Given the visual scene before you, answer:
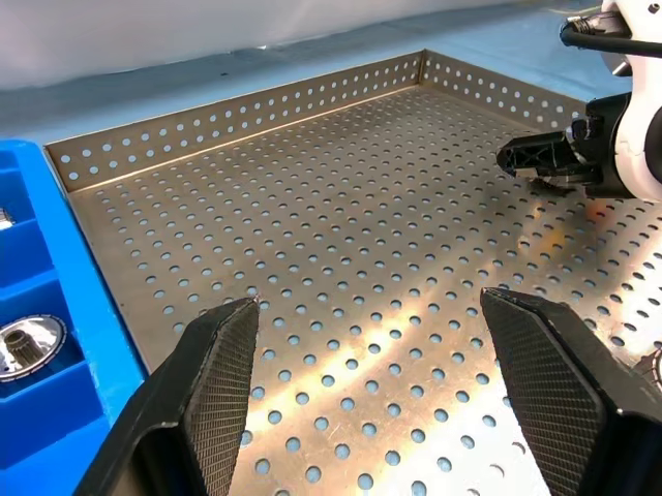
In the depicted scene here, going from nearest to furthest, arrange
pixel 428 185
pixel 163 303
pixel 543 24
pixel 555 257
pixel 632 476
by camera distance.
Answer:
pixel 632 476
pixel 163 303
pixel 555 257
pixel 428 185
pixel 543 24

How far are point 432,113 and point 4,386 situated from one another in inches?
16.63

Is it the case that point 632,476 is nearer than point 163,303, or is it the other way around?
point 632,476

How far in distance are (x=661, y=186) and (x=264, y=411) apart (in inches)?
9.33

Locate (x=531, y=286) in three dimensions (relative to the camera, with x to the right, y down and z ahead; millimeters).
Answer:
(124, 23, 251)

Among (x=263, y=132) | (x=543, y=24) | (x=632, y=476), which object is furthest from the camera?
(x=543, y=24)

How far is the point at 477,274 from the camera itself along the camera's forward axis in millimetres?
259

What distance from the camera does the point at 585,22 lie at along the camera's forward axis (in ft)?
0.722

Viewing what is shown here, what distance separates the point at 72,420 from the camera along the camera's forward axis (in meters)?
0.166

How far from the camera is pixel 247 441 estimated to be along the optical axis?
0.179 meters

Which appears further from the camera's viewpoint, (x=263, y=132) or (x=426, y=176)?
(x=263, y=132)

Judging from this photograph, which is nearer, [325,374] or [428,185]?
[325,374]

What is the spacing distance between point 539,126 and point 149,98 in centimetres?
42.4

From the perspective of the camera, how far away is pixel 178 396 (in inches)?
2.53

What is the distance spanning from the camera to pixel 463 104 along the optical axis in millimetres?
459

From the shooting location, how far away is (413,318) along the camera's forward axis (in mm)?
233

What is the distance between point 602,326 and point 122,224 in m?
0.316

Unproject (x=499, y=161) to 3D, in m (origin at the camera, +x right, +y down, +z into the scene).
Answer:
(0.125, -0.066, 0.303)

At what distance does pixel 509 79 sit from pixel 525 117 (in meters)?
0.043

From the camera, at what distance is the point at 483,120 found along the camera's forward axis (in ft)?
1.412

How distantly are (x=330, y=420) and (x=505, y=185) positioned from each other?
24.8 centimetres

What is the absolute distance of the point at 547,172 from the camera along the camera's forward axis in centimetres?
27.0

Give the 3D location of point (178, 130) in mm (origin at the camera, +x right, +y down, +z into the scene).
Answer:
(-132, -104, 351)
